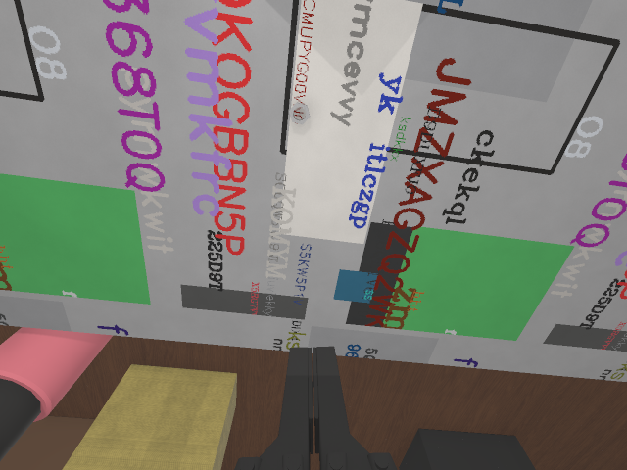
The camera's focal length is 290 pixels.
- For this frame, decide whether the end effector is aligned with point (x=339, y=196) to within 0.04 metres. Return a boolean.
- False
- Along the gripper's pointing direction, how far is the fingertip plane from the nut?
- Close to 0.107 metres.
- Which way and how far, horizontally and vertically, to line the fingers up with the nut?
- About 0.012 metres left and 0.116 metres up.
